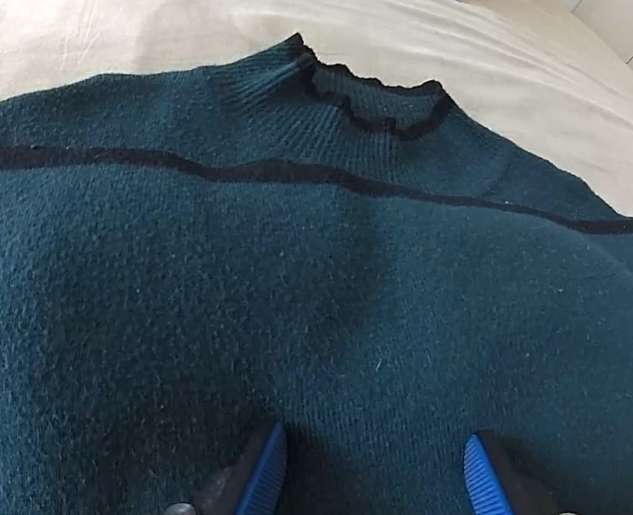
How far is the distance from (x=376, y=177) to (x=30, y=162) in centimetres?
13.5

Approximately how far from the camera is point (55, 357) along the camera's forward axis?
0.304 feet

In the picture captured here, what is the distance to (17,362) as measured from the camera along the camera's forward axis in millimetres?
88

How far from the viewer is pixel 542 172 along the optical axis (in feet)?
0.750

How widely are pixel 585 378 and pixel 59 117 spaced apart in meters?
0.225

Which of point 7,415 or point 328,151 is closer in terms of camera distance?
point 7,415

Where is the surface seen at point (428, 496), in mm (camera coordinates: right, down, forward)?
(29, 64, 102)

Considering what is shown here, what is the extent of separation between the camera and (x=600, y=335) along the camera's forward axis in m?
0.148

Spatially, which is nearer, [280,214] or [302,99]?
[280,214]

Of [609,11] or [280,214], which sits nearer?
[280,214]

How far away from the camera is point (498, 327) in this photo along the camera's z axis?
0.456 ft

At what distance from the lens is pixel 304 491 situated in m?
0.097

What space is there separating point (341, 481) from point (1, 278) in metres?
0.107

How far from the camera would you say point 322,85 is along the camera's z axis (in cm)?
19.8

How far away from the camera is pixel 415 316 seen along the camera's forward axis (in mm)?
133

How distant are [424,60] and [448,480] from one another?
0.926 feet

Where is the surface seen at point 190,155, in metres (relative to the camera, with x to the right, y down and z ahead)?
(-0.047, -0.038, 0.154)

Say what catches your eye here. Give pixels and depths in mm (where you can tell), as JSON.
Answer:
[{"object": "beige bed", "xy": [17, 16]}, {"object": "dark teal knit sweater", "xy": [246, 286], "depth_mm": 120}]
